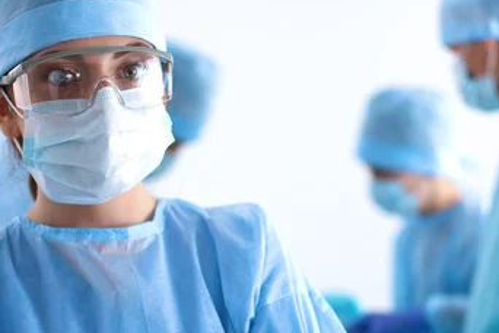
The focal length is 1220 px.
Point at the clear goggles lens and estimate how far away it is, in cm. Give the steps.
Position in the image: (94, 76)
Endpoints: (0, 82), (171, 73)
Span in the image = √((171 - 0)² + (82 - 73)²) = 171 px
True span ≈ 17.7 cm
Depth = focal length × true span / span in the image = 1220 × 17.7 / 171 = 126.3 cm
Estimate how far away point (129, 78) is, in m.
1.274
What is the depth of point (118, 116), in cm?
125.5
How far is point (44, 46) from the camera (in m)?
1.247
